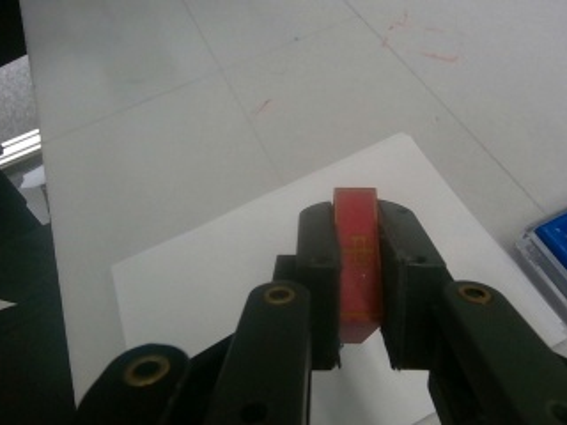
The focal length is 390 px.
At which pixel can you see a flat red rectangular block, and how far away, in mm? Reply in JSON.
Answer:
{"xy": [357, 257], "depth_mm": 91}

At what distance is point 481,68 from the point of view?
198mm

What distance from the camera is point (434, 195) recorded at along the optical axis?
0.539ft

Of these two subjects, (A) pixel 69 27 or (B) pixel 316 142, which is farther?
(A) pixel 69 27

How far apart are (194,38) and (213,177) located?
11.1 centimetres

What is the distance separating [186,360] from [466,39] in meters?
0.23

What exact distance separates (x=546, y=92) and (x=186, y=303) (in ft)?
0.65

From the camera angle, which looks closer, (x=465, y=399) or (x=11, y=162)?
(x=465, y=399)

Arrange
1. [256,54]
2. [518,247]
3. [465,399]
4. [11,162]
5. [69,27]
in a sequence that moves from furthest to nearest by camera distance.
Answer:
1. [11,162]
2. [69,27]
3. [256,54]
4. [518,247]
5. [465,399]

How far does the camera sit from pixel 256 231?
0.562 feet

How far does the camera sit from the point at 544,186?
15.8cm

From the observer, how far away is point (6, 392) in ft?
0.65

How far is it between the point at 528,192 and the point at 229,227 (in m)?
0.13

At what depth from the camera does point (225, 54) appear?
23.5 cm

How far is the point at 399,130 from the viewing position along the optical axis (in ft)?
0.61

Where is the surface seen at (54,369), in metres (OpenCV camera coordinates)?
(-0.116, 0.080, 0.205)

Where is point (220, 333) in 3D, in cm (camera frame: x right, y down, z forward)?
(-2.4, 4.7, 15.2)

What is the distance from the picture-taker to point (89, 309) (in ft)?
0.55
